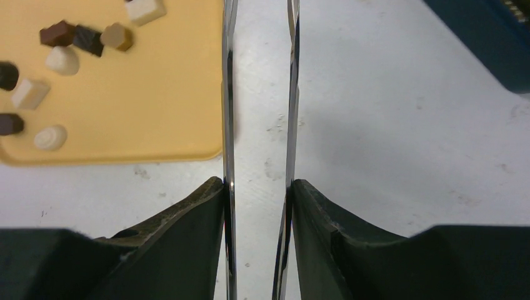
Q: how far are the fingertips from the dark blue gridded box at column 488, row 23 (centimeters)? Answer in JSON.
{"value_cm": 21}
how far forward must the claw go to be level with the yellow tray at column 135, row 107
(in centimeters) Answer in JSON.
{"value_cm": 15}
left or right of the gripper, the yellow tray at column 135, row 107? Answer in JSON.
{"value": "left"}
